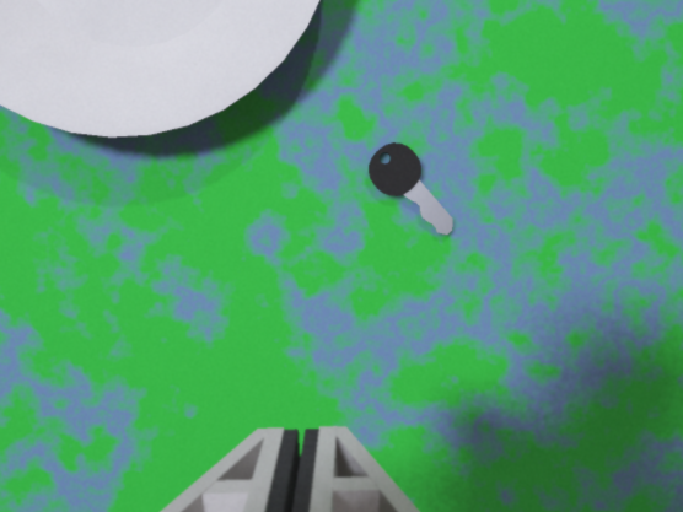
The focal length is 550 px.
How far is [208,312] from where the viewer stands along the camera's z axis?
0.679ft

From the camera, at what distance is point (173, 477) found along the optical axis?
0.215m

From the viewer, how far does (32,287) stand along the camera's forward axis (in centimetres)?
20.7

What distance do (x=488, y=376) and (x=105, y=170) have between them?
16.0 cm

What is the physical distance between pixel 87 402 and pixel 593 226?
199 millimetres

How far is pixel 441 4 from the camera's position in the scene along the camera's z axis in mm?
192

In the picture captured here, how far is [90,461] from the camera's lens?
0.215 m

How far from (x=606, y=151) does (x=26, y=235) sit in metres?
0.212

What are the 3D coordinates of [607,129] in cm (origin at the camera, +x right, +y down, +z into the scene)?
(9.5, -4.5, 19.6)

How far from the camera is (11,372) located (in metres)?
0.211

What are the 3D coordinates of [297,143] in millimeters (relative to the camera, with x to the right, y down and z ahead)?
(-15, -40, 199)

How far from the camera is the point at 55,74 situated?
0.185 metres

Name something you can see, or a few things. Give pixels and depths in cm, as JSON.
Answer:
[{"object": "key", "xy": [407, 183], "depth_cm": 19.6}]

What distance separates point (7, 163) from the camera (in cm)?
20.1

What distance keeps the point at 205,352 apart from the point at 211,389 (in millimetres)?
14
